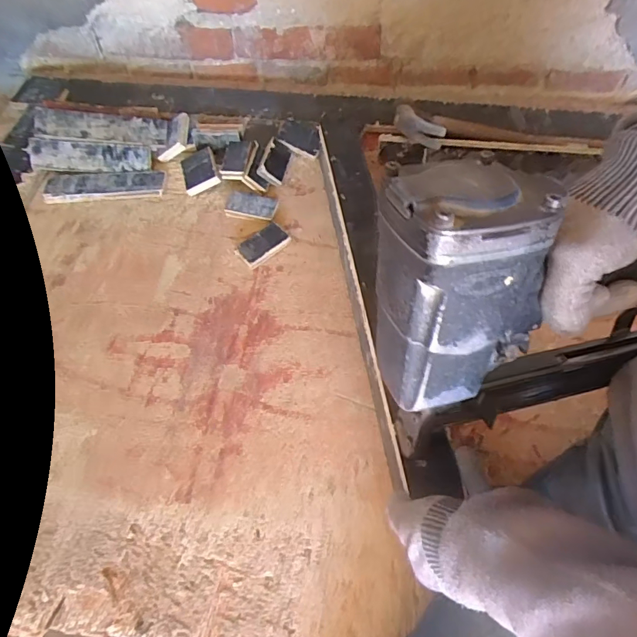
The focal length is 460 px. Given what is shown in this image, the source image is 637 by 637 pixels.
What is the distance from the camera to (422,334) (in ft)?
0.844

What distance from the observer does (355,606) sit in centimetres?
39.8

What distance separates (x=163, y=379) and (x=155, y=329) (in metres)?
0.067

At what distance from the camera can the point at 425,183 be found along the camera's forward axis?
0.230m

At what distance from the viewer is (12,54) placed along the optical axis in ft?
2.531

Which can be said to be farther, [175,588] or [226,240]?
[226,240]

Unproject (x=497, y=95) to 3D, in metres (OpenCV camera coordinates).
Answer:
(0.304, -0.380, 0.785)

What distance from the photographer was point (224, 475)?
0.452 m

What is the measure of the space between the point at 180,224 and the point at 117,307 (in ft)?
0.465

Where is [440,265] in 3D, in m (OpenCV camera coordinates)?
(0.058, -0.025, 0.217)

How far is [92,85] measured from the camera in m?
0.745

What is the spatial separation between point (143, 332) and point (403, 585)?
1.234ft

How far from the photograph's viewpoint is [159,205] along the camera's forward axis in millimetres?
638

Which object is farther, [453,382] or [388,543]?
[388,543]

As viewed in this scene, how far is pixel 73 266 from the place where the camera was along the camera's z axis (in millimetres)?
583

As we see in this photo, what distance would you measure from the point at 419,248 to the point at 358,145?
0.449m

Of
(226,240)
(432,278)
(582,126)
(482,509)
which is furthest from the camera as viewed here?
(582,126)

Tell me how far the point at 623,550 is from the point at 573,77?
2.566 ft

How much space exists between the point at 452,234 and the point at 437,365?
9.1 cm

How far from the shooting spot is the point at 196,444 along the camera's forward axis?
0.466 metres

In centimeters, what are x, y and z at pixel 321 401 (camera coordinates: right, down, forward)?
(0.3, 8.7, 48.6)

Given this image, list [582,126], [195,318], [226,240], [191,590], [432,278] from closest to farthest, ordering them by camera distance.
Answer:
[432,278]
[191,590]
[195,318]
[226,240]
[582,126]

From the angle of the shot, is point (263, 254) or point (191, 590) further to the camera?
point (263, 254)
